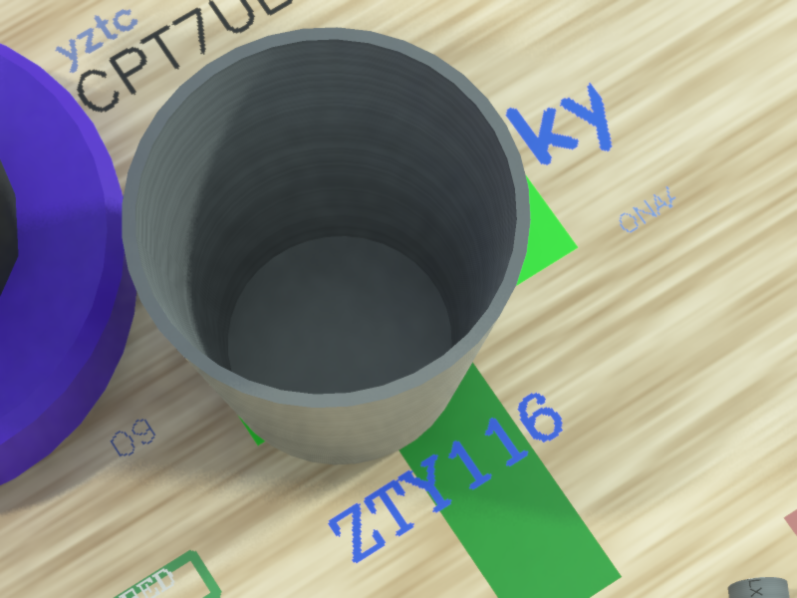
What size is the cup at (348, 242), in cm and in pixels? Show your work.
Actual size: about 8.9 cm
Endpoints: (193, 74), (466, 369)
Size in pixels = sqrt((466 - 193)^2 + (369 - 74)^2) = 402 px
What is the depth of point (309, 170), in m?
0.588
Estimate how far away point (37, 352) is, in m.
0.575
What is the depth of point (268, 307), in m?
0.611
